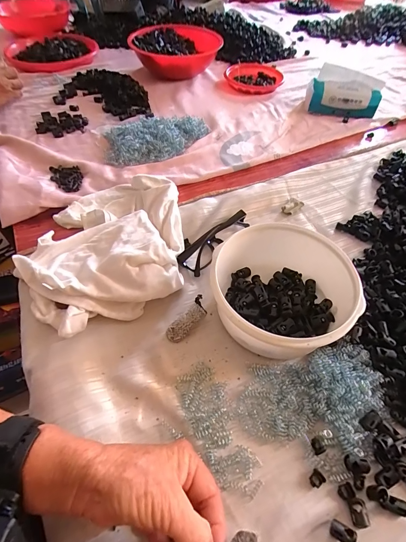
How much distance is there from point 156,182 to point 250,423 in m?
0.38

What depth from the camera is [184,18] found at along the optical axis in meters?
1.44

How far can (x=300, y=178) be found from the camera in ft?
1.73

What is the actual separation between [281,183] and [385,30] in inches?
39.49

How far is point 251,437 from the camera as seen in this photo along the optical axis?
11.36 inches

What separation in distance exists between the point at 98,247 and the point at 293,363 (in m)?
0.30

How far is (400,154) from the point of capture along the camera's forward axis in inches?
22.51

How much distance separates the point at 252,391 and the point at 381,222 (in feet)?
1.09

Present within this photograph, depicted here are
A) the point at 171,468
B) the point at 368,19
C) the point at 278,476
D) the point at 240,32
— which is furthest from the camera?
the point at 368,19

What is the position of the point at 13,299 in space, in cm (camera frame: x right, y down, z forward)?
(-45.2, 6.7, 68.9)

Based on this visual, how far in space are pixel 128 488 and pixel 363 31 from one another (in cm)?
142.4

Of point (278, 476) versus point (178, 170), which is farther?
point (178, 170)

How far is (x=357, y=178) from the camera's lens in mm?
536

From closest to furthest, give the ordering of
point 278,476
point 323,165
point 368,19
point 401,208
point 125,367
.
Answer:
point 278,476
point 125,367
point 401,208
point 323,165
point 368,19

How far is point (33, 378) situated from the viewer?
1.044 ft

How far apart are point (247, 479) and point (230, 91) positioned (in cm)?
88.1

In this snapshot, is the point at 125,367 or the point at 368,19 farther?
the point at 368,19

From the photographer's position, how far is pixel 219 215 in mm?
456

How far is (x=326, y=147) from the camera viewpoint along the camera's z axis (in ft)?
1.99

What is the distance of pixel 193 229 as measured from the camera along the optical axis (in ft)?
1.48

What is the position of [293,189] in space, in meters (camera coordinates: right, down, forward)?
(0.160, -0.144, 0.511)

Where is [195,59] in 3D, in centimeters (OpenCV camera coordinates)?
(-2.1, -58.4, 79.9)

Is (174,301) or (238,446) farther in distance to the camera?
(174,301)
